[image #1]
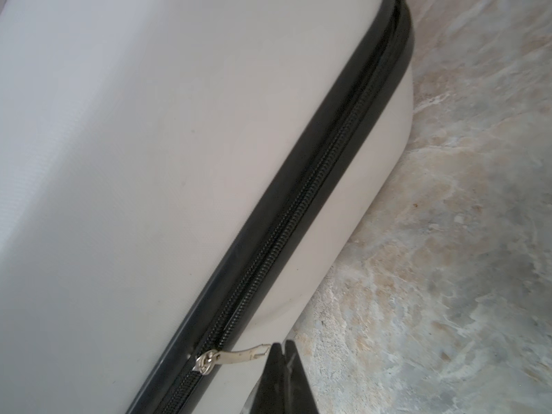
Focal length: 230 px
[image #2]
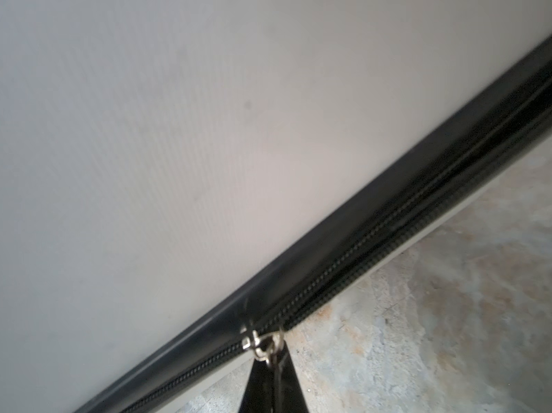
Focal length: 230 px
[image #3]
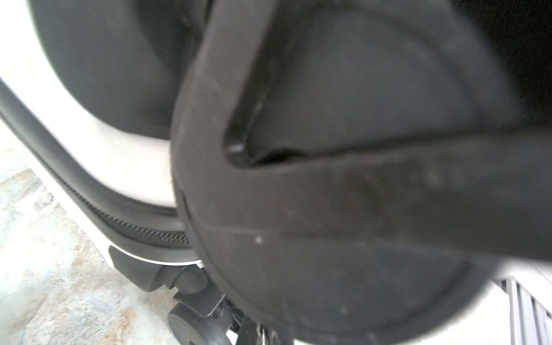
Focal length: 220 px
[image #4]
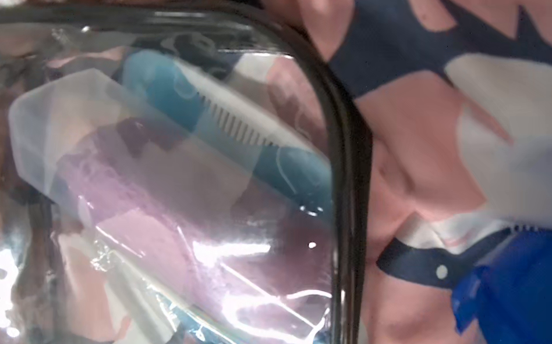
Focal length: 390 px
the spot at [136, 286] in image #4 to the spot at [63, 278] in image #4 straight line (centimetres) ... 4
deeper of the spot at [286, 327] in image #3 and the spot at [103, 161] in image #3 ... spot at [103, 161] in image #3
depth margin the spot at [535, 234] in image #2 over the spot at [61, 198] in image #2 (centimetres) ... 10
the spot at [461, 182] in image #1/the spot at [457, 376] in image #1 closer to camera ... spot at [457, 376] in image #1
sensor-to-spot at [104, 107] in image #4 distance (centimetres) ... 14
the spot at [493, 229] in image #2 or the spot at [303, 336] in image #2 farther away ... spot at [303, 336] in image #2
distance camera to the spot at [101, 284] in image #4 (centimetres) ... 17
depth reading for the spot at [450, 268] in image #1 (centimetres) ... 16
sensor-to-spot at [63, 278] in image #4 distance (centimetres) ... 18
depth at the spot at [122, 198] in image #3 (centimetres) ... 8
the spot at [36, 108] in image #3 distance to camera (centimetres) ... 7
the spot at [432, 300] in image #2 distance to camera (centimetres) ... 16
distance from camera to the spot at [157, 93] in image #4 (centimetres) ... 13
